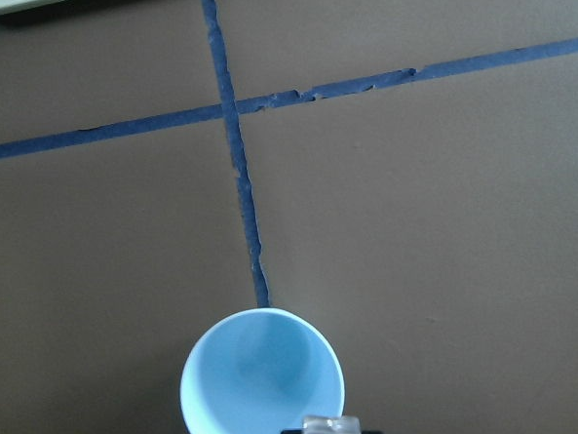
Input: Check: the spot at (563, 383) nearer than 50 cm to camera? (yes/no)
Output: Yes
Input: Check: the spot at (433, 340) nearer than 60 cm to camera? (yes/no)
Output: Yes
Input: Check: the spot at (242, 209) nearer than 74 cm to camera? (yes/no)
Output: Yes
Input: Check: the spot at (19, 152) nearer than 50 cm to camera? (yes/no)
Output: Yes
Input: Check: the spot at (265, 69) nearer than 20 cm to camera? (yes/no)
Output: No
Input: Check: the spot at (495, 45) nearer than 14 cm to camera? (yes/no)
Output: No
